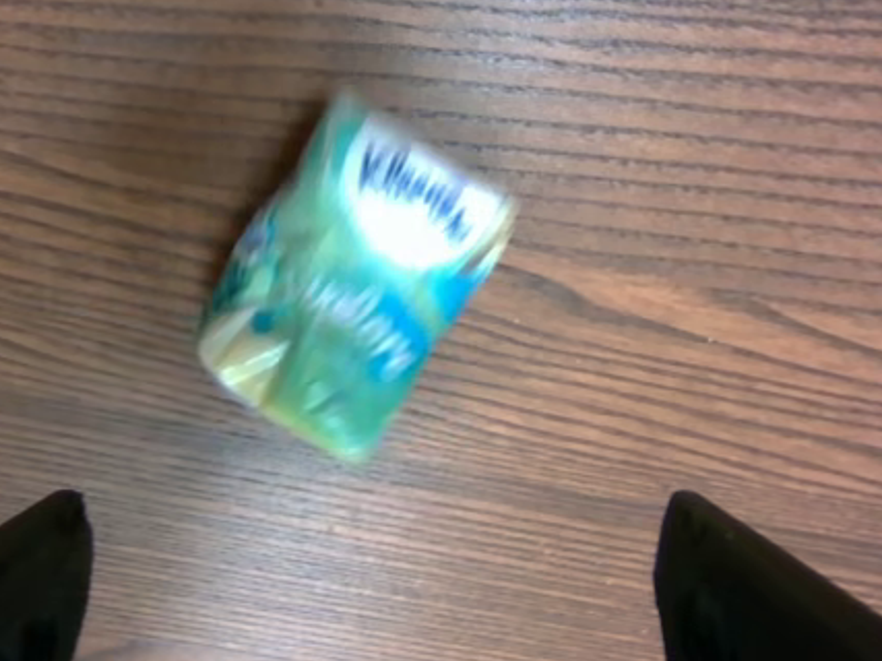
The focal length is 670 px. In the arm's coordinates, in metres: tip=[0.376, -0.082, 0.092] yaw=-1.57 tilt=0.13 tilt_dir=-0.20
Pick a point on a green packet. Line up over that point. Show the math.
Green packet: pixel (370, 248)
Spot straight below the gripper: (336, 347)
Error right in the image ≈ 0.008 m
Error up in the image ≈ 0.024 m
Image right, in the arm's axes = (cos(yaw), sin(yaw)) = (cos(-1.57), sin(-1.57)) = (0.001, -1.000)
Image up, in the arm's axes = (-sin(yaw), cos(yaw)) = (1.000, 0.001)
Move = error right * image right + error up * image up = 0.008 * (0.001, -1.000) + 0.024 * (1.000, 0.001) = (0.024, -0.008) m
Target = tip + move = (0.376, -0.082) + (0.024, -0.008) = (0.400, -0.090) m
Distance to move = sqrt(0.024^2 + (-0.008)^2) = 0.025 m
Lined up already (within 0.02 m)? 0.025 >= 0.02, so no
